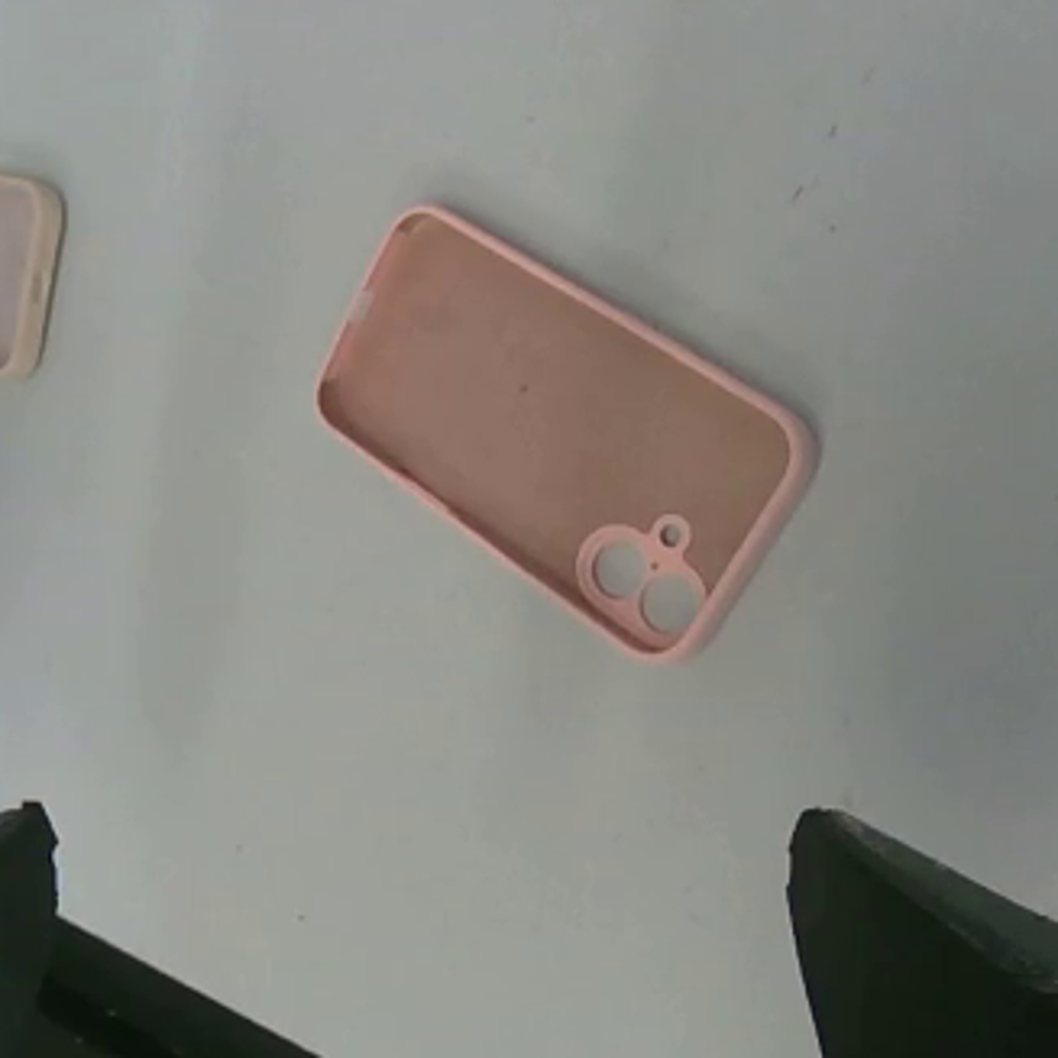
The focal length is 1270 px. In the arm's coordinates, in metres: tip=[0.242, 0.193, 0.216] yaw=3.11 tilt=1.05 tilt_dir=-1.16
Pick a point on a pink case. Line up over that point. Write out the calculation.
Pink case: pixel (587, 448)
Going straight down, the gripper lands at: (910, 758)
Error right in the image: about -0.084 m
Error up in the image: about 0.083 m
Image right, in the arm's axes = (cos(yaw), sin(yaw)) = (cos(3.11), sin(3.11)) = (-1.000, 0.032)
Image up, in the arm's axes = (-sin(yaw), cos(yaw)) = (-0.032, -1.000)
Move = error right * image right + error up * image up = -0.084 * (-1.000, 0.032) + 0.083 * (-0.032, -1.000) = (0.081, -0.086) m
Goal = tip + move = (0.242, 0.193) + (0.081, -0.086) = (0.323, 0.107) m
Distance to move = sqrt(0.081^2 + (-0.086)^2) = 0.118 m
Lined up before the move (within 0.02 m)? 0.118 >= 0.02, so no
